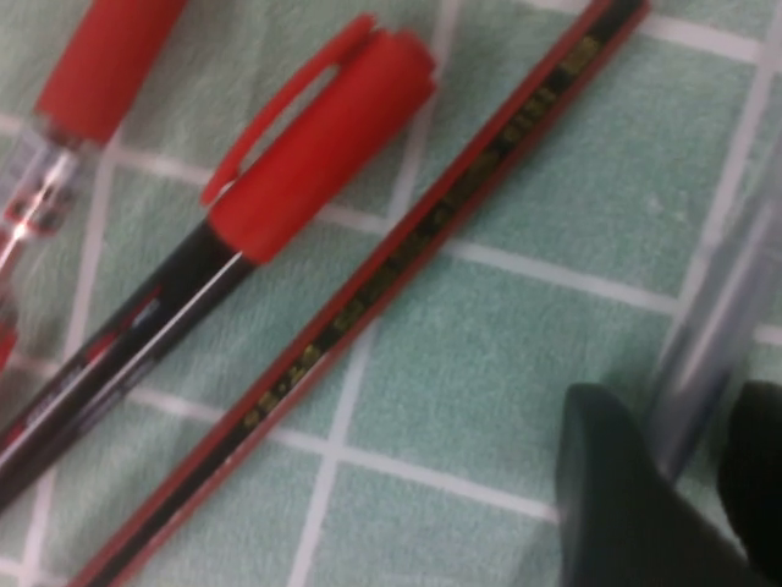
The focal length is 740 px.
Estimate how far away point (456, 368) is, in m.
0.125
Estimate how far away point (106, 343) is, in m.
0.120
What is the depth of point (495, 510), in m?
0.130
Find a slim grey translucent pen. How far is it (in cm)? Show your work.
Position in the image: (712, 339)
Opposite edges: (697, 293), (757, 324)
Apparent size = √((757 − 697)² + (324 − 293)²) = 68 px
Physical size ≈ 1.0 cm
Distance from the camera = focal length × physical size / apparent size = 740 × 1.0 / 68 = 10.9 cm
